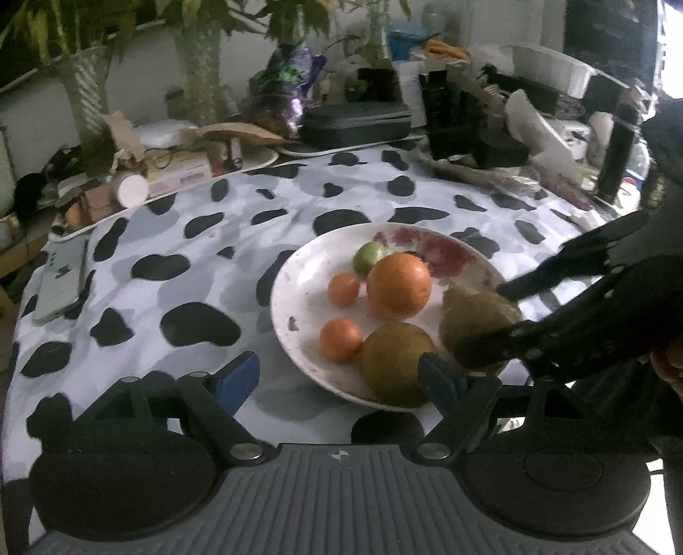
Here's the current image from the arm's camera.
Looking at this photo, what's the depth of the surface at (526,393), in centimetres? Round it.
8

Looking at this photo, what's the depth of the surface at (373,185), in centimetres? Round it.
45

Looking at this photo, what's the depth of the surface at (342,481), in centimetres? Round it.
5

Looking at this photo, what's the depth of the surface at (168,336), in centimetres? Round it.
24

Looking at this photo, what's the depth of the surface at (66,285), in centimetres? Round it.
28

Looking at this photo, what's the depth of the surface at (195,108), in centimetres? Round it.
51

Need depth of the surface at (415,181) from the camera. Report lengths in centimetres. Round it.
46

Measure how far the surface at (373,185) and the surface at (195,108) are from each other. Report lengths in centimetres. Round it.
39

